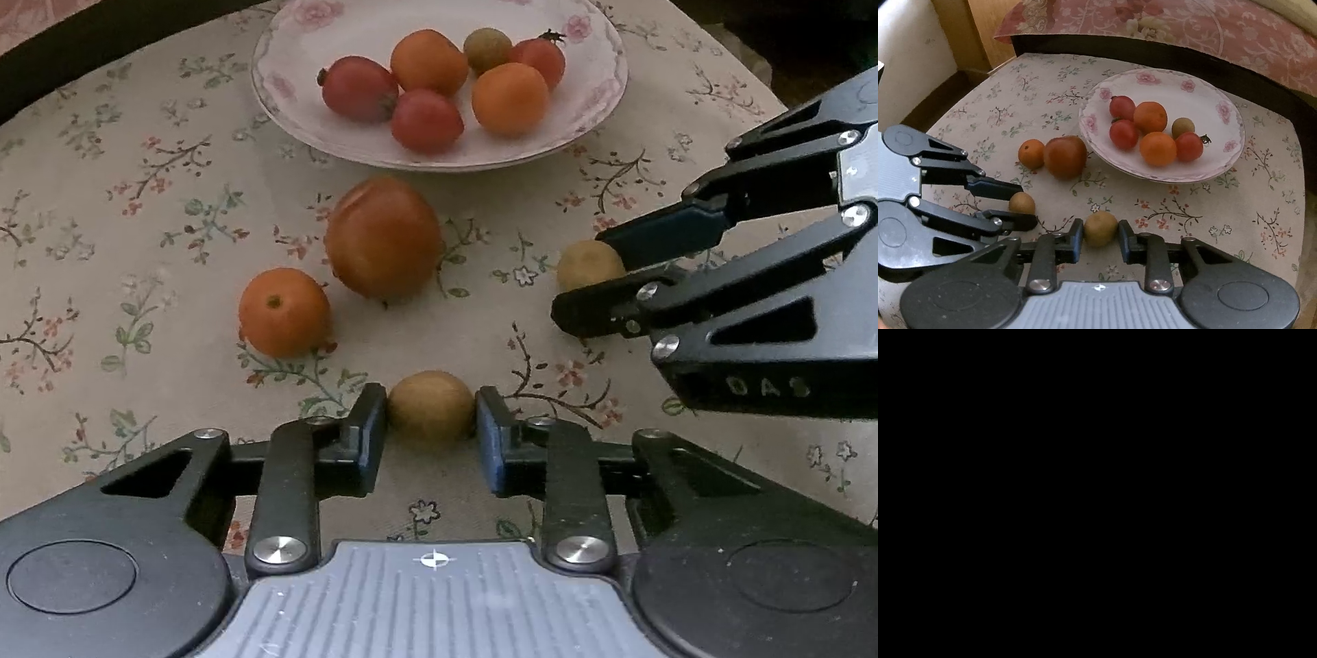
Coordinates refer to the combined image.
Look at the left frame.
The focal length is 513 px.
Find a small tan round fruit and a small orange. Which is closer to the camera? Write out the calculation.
Small tan round fruit: pixel (430, 404), depth ~ 14.7 cm
Small orange: pixel (284, 311), depth ~ 16.7 cm
Depths: 14.7 < 16.7
Closer: small tan round fruit
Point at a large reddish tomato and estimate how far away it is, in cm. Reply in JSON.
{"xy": [384, 237], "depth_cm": 16.9}
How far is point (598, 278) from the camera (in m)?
0.173
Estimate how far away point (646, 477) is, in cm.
8.4
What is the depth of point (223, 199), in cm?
22.1
